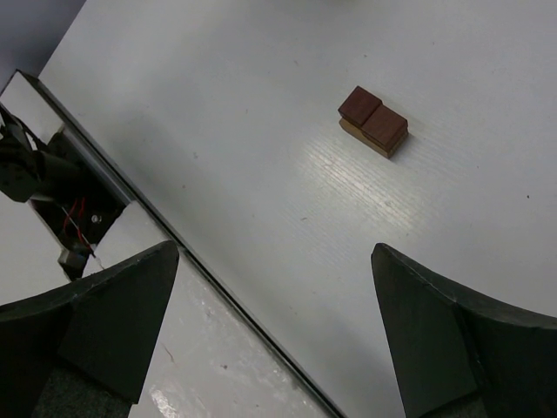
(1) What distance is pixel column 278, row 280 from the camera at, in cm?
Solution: The camera is 34.4 cm from pixel column 278, row 280.
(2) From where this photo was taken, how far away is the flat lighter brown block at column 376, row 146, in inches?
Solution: Close to 12.5 in.
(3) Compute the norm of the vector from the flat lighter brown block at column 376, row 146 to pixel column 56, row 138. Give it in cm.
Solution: About 48.1 cm, straight-line.
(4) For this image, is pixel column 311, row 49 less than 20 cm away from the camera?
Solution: no
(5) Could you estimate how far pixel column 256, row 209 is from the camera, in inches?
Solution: That's 14.5 in.
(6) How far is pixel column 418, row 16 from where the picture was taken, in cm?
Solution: About 33.7 cm.
